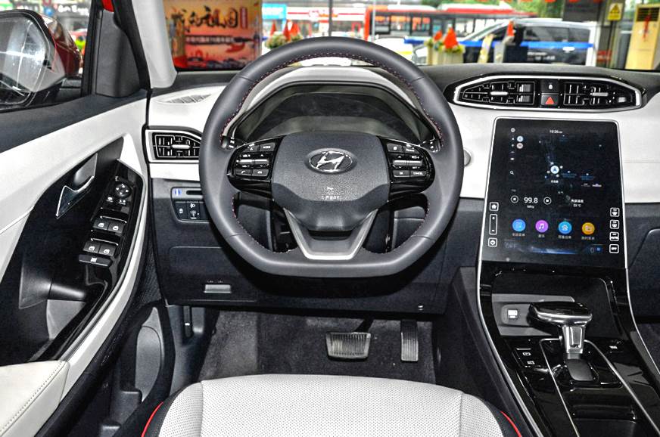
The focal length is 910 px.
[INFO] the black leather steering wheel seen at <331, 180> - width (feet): 1.3
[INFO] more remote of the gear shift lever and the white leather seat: gear shift lever
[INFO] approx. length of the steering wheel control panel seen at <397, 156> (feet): 1.0
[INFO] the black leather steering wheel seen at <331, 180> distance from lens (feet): 4.4
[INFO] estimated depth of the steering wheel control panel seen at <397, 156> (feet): 4.4
